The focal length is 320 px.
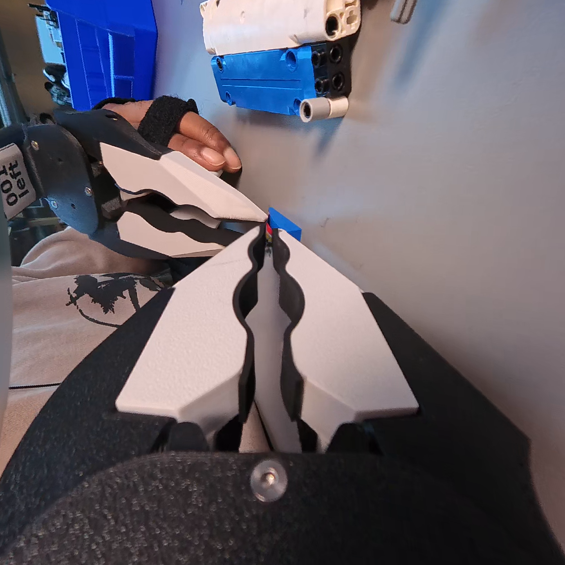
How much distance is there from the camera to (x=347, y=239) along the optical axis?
126 mm

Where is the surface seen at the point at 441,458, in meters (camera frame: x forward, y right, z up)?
(0.060, 0.028, -0.031)

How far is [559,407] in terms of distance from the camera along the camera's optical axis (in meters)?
0.076

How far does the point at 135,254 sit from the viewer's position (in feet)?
0.699

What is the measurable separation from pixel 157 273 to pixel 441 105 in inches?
16.48

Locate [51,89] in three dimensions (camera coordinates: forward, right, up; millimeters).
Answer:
(3890, -3074, 2581)

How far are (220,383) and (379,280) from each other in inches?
2.79

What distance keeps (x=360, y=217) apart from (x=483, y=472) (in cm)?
8.2

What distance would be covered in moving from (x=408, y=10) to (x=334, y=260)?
8.6cm

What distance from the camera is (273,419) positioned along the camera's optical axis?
0.765 feet

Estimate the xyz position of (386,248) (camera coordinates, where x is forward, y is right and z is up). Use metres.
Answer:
(0.110, 0.036, 0.012)

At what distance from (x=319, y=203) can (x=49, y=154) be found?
0.171 metres

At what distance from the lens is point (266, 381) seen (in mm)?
232

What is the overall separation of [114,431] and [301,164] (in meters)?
0.124

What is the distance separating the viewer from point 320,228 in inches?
5.53

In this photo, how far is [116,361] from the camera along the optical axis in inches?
2.88

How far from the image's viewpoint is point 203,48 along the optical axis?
0.730 ft

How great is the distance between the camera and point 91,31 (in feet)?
1.550
